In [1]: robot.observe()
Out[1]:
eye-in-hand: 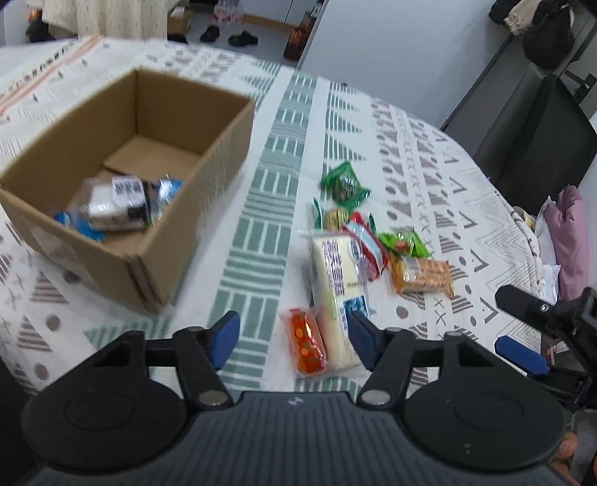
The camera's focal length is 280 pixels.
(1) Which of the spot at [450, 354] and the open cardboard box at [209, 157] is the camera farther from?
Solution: The open cardboard box at [209, 157].
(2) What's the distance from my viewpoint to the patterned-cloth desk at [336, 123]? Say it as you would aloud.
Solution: Four hundred forty-five millimetres.
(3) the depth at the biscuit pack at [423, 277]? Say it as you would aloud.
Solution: Two hundred eighty-six millimetres.
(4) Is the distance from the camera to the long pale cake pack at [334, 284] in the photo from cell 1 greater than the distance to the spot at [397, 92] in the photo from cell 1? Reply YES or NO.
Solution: NO.
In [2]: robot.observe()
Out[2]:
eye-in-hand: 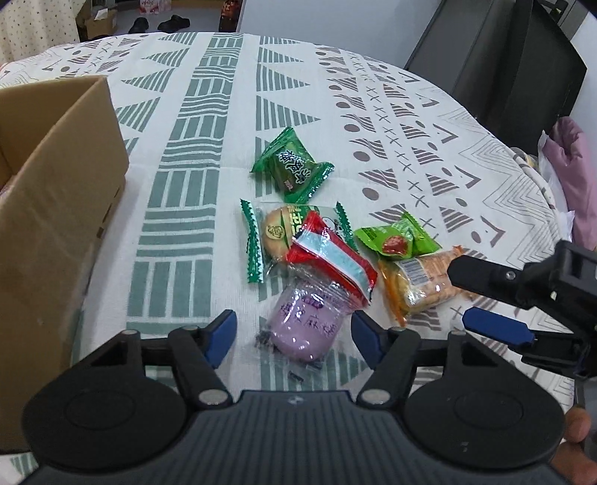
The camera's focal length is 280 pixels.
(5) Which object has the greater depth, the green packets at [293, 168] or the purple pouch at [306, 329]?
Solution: The green packets.
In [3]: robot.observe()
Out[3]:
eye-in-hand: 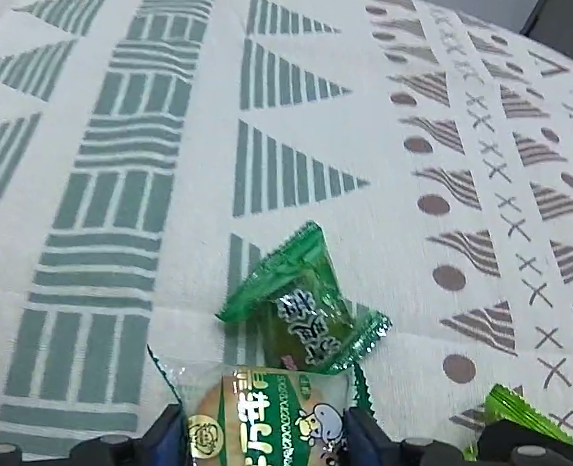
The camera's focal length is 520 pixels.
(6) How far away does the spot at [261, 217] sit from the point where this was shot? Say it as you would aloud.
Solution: Two hundred forty-three millimetres.
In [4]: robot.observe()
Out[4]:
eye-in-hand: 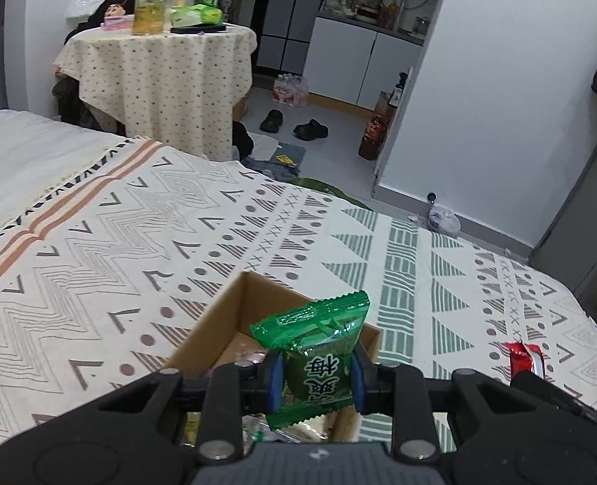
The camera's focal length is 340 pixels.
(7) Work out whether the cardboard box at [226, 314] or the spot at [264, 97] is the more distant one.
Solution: The spot at [264, 97].
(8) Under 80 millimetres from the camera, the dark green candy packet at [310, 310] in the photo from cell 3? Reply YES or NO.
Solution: NO.
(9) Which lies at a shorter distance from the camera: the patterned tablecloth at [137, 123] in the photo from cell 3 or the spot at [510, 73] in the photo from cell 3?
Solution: The patterned tablecloth at [137, 123] in the photo from cell 3.
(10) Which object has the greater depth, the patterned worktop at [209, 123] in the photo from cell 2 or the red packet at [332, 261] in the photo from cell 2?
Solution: The patterned worktop.
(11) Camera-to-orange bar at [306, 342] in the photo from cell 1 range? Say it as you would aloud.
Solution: Two hundred twelve millimetres.
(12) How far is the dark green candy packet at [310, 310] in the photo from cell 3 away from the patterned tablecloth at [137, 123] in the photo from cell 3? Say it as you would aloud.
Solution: One hundred fifty-three millimetres.
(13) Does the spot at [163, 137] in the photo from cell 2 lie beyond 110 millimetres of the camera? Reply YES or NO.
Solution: YES.
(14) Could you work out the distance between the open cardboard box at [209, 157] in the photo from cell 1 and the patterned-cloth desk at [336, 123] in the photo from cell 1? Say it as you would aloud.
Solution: Three hundred thirty-five millimetres.
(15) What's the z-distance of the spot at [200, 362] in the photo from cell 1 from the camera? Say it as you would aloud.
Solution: Seventy-five millimetres.
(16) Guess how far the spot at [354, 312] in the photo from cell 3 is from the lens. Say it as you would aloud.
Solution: Two hundred eighteen millimetres.
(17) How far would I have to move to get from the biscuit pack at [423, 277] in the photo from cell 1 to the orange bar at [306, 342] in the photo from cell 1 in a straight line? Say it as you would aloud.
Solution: One hundred sixty millimetres.
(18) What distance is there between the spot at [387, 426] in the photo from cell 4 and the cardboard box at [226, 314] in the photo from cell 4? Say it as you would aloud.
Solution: Two hundred thirteen millimetres.
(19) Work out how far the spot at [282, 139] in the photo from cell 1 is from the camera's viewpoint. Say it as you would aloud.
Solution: Three hundred seventy-nine millimetres.
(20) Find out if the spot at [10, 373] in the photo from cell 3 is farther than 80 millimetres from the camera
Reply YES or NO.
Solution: YES.
